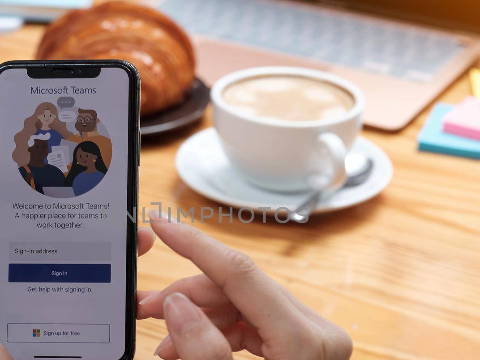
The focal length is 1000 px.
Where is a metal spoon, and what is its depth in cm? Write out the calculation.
Pixel: (353, 180)
Edges: (292, 219), (370, 159)
Apparent span = sqrt((370 - 292)**2 + (219 - 159)**2) = 98 px
Real span ~ 6.6 cm
Depth = focal length * real span / apparent span = 1000 * 6.6 / 98 = 67.3 cm
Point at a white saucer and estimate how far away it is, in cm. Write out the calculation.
Pixel: (242, 194)
Edges: (177, 170), (386, 185)
Apparent span = sqrt((386 - 177)**2 + (185 - 170)**2) = 210 px
Real span ~ 14.0 cm
Depth = focal length * real span / apparent span = 1000 * 14.0 / 210 = 66.7 cm
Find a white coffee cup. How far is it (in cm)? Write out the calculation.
Pixel: (287, 138)
Edges: (214, 121), (347, 150)
Apparent span = sqrt((347 - 214)**2 + (150 - 121)**2) = 136 px
Real span ~ 8.7 cm
Depth = focal length * real span / apparent span = 1000 * 8.7 / 136 = 64.0 cm
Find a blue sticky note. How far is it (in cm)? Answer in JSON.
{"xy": [447, 139], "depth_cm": 72.7}
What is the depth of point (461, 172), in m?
0.703
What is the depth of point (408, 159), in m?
0.718
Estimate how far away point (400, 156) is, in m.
0.721
